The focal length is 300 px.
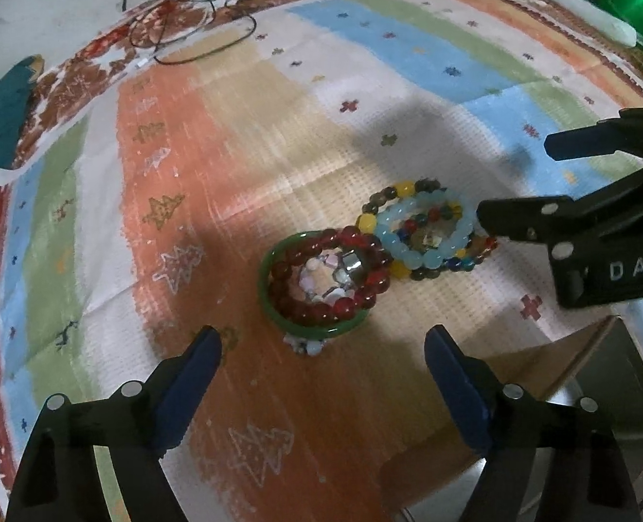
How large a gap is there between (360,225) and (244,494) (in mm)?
188

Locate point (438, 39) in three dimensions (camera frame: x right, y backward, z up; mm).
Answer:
(161, -305, 303)

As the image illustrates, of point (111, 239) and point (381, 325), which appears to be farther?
point (111, 239)

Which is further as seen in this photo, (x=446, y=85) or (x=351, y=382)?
(x=446, y=85)

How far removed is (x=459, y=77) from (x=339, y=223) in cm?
23.4

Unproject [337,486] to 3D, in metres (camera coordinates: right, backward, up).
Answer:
(0.008, -0.132, -0.125)

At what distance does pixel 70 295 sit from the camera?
205mm

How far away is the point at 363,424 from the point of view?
149 mm

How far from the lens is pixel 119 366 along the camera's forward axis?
0.568 feet

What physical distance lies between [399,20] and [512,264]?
0.410 metres

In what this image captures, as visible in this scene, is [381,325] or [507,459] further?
[381,325]

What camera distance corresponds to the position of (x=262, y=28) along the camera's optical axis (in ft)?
1.186

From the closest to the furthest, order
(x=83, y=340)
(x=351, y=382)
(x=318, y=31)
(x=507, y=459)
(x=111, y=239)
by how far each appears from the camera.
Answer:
(x=507, y=459) → (x=351, y=382) → (x=83, y=340) → (x=111, y=239) → (x=318, y=31)

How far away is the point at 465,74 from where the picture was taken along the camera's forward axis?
0.263 m

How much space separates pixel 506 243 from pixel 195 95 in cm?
35.5

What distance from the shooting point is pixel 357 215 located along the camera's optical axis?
20.5 cm

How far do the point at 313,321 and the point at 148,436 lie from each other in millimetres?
119

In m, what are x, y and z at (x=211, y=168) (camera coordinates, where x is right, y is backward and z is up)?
(-0.096, -0.240, 0.080)

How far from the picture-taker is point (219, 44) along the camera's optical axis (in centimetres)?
35.3

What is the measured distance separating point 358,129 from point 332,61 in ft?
0.427

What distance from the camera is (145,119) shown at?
292mm

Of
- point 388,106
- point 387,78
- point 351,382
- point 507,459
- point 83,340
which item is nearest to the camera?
point 507,459

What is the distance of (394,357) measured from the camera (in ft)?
0.540
